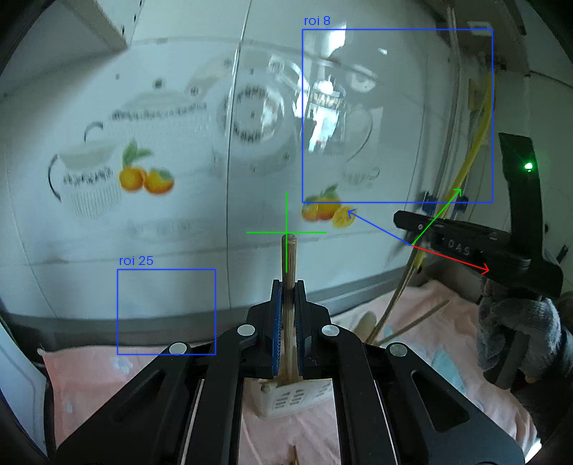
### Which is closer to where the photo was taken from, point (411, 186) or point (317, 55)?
point (317, 55)

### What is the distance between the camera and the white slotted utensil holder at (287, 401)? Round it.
22 cm

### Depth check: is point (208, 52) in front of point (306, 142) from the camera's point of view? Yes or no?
yes

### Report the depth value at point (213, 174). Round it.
23 cm

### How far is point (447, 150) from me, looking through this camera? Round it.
31 cm

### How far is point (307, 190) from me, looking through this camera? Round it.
28 cm

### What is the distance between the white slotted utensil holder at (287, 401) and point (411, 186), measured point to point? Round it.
42 cm

